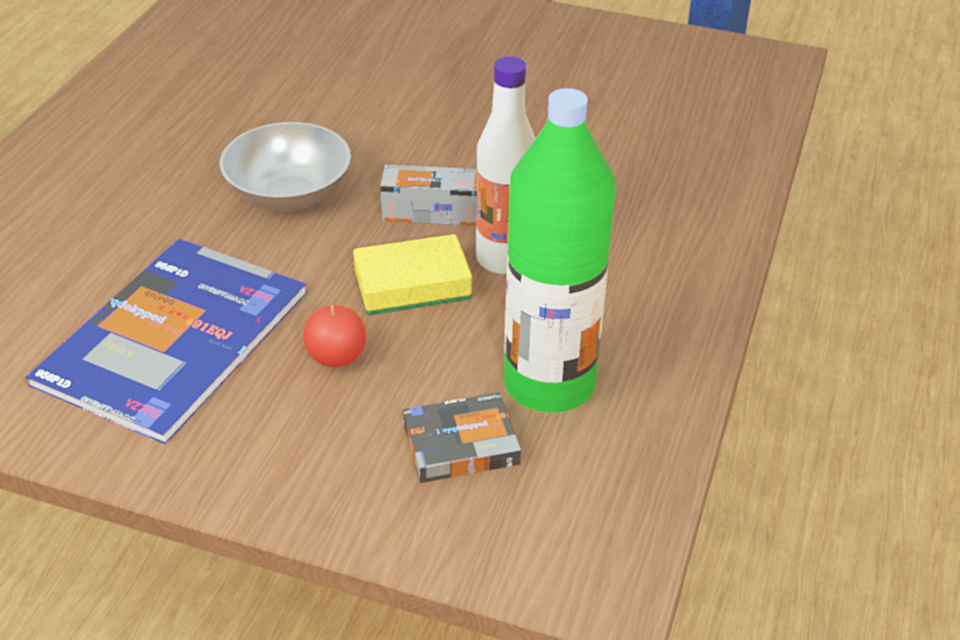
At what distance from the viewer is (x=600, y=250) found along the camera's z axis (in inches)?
41.50

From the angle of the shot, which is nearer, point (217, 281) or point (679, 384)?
point (679, 384)

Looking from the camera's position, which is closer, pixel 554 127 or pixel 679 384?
pixel 554 127

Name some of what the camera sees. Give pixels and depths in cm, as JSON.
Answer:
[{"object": "bowl", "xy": [285, 165], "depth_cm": 143.7}, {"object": "bottle", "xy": [557, 261], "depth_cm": 104.3}]

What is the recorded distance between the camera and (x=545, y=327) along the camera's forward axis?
3.591 feet

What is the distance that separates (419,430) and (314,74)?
2.143ft

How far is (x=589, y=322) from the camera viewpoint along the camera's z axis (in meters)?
1.103

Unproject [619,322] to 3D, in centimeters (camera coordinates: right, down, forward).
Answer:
(14.0, 0.2, 125.8)

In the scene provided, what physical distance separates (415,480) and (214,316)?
0.286m

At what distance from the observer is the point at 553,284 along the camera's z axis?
3.478ft

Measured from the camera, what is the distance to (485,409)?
1138 millimetres

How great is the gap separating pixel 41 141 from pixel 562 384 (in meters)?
0.736

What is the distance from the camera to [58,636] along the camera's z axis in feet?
6.269

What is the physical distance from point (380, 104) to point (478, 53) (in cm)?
17.3

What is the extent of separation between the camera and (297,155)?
1.439 metres

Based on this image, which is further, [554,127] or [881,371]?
[881,371]

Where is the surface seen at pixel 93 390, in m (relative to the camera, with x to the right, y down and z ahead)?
(-0.358, 0.065, 1.164)

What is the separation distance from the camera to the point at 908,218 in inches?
106.42
